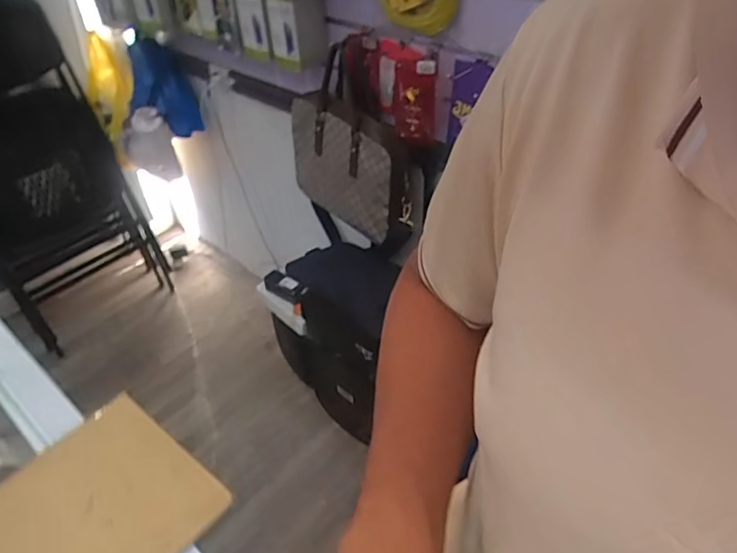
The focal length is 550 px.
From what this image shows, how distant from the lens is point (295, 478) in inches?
58.70

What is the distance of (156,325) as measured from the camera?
195.9 cm

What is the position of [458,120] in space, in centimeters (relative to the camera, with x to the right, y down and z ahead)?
(17.3, -30.0, 106.1)

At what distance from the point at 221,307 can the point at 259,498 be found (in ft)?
2.599

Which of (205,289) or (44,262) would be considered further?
(205,289)

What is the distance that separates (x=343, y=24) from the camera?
3.846ft

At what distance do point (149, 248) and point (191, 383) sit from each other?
0.614 m

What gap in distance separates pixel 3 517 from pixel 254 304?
161.8 centimetres

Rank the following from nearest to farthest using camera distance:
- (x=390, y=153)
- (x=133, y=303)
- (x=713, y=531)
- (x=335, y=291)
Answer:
(x=713, y=531) → (x=390, y=153) → (x=335, y=291) → (x=133, y=303)

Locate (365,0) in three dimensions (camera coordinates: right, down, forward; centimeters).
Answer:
(-0.7, -54.1, 107.9)

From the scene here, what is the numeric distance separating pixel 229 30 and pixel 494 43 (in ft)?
1.940

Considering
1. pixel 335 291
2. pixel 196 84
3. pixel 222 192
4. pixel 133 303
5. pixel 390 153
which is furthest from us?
pixel 133 303

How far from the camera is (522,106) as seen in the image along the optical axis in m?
0.254

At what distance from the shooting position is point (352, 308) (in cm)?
137.8

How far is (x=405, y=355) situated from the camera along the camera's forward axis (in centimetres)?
40.6

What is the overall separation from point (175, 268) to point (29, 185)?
2.117 ft

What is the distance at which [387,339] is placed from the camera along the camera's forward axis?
421 millimetres

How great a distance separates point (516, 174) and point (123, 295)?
2049 millimetres

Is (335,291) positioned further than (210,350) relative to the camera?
No

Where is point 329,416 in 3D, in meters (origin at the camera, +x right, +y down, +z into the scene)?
(-0.119, 0.427, 1.653)

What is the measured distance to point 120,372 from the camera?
1840 millimetres

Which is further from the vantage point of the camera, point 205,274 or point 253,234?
point 205,274

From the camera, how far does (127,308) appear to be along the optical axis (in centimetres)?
196.9
